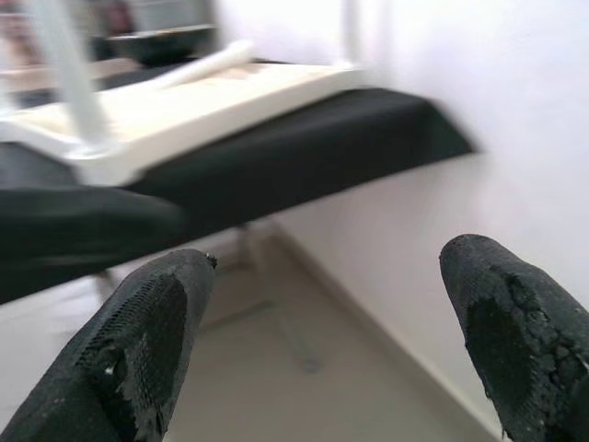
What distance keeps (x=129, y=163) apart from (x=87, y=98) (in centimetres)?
7.8

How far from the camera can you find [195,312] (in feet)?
0.280

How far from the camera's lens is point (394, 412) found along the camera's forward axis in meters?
0.834

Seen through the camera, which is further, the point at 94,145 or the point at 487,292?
the point at 94,145

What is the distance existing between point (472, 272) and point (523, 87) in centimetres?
49.2

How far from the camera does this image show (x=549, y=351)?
6.0cm

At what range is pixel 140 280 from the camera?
0.074m

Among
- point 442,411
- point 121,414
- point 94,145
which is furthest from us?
point 442,411

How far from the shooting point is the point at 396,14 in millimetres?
615

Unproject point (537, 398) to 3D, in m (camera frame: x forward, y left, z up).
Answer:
(0.063, -0.041, -0.030)

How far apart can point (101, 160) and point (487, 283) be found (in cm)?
41.4

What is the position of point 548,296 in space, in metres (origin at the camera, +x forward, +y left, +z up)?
(0.066, -0.045, -0.014)

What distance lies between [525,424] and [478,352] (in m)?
0.016

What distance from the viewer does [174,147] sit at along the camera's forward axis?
47.4 cm

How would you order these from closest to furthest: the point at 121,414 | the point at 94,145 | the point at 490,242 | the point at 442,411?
the point at 121,414 → the point at 490,242 → the point at 94,145 → the point at 442,411

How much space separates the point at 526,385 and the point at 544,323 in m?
0.012

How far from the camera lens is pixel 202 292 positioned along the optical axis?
89 mm

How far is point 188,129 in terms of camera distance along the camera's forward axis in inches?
19.10

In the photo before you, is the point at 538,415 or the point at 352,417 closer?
the point at 538,415

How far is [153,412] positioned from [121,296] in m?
0.022

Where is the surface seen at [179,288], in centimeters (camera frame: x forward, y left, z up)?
(7.7, 2.4, -1.5)

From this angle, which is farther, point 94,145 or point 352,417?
point 352,417

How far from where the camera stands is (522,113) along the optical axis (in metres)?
0.481
